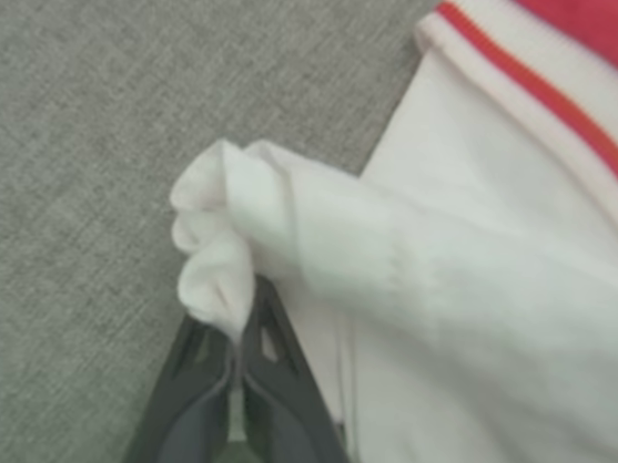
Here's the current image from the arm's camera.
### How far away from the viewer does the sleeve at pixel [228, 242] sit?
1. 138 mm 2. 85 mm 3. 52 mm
2

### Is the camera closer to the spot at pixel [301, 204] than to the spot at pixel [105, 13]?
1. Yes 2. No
1

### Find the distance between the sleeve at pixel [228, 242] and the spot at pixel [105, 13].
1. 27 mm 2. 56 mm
2

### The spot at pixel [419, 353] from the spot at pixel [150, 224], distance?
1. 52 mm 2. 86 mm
1

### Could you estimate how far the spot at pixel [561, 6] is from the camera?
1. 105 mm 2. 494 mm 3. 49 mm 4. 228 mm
1

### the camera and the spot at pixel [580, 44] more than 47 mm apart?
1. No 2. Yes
2

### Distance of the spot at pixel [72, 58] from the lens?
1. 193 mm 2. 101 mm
2

